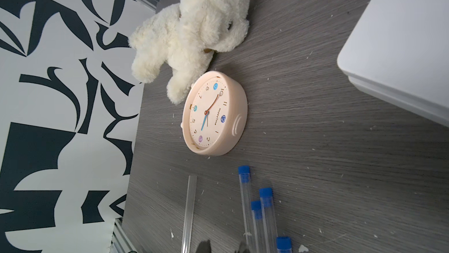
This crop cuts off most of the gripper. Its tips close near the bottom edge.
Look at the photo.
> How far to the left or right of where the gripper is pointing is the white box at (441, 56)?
I'd say 12 centimeters to the right.
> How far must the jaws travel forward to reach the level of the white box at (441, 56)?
5 centimeters in the pointing direction.
